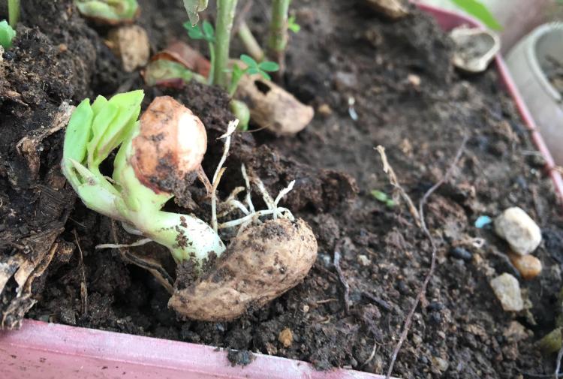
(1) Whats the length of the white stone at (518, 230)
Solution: Roughly 0.012 m.
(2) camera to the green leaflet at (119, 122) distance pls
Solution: Roughly 0.129 m.
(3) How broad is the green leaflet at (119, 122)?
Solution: Roughly 0.006 m.
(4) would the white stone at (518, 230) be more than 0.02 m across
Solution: Nope.
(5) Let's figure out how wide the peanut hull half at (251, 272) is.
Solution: Roughly 0.013 m.
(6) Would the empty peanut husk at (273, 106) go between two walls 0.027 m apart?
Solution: Yep.
